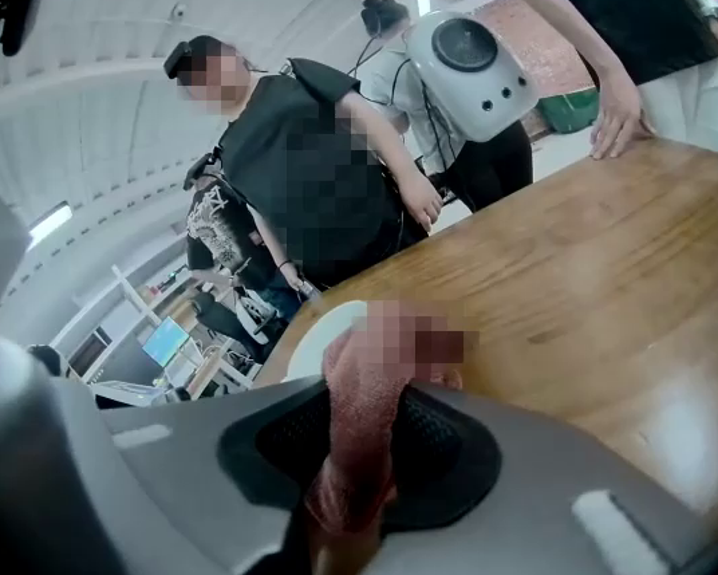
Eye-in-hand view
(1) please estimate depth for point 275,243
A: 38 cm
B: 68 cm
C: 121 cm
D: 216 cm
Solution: B
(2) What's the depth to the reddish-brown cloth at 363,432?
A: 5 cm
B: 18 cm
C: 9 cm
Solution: C
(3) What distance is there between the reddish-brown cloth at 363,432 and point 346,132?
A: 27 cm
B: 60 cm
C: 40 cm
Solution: B
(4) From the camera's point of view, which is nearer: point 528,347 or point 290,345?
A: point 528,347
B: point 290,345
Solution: A
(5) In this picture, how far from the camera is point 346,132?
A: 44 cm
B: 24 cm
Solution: A
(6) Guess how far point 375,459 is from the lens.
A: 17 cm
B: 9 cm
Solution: B
